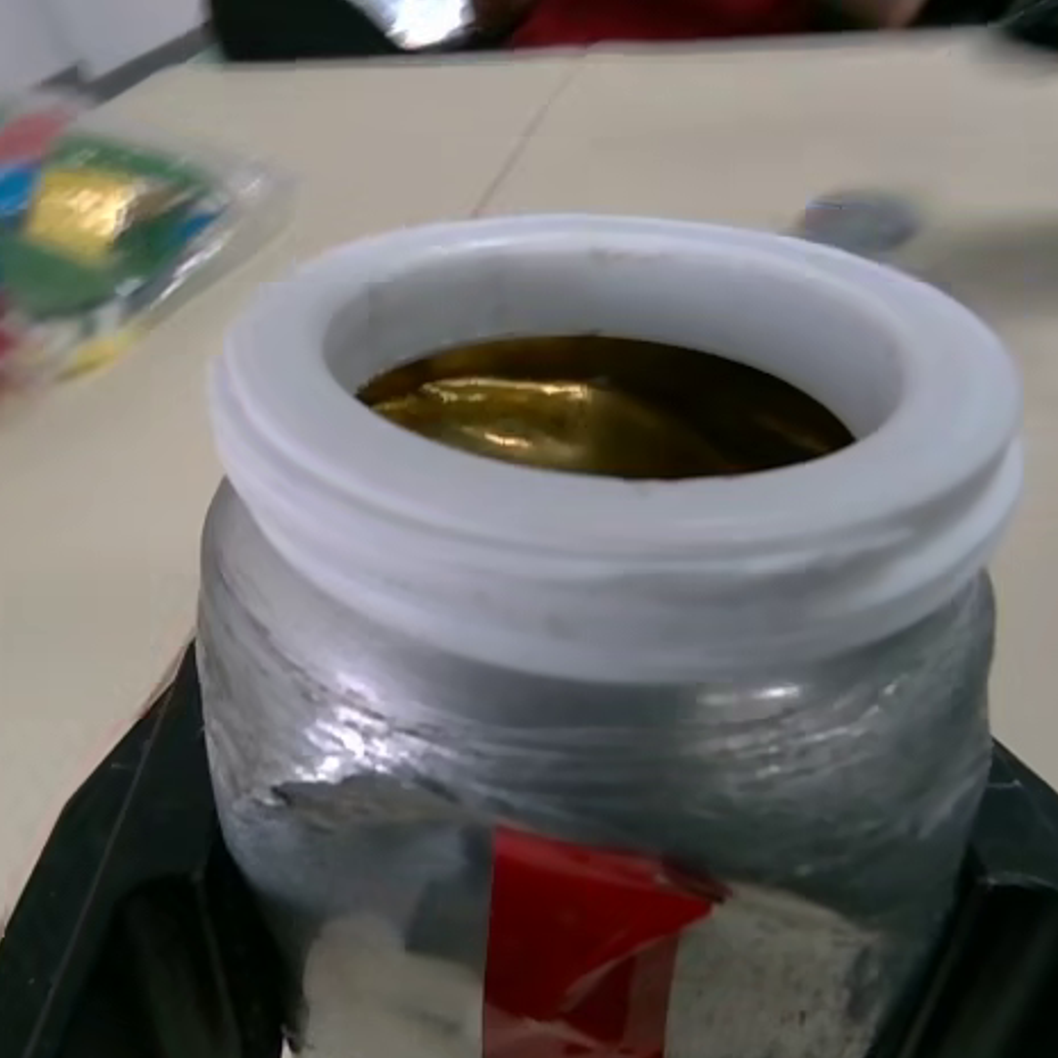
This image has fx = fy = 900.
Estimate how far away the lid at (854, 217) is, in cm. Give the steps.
True span ≈ 5.1 cm
Endpoints: (807, 204), (914, 235)
Apparent span = √((914 − 807)² + (235 − 204)²) = 111 px
Distance = focal length × true span ÷ apparent span = 900 × 5.1 ÷ 111 = 41.4 cm
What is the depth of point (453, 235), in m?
0.066
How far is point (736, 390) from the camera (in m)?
0.067
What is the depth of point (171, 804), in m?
0.062
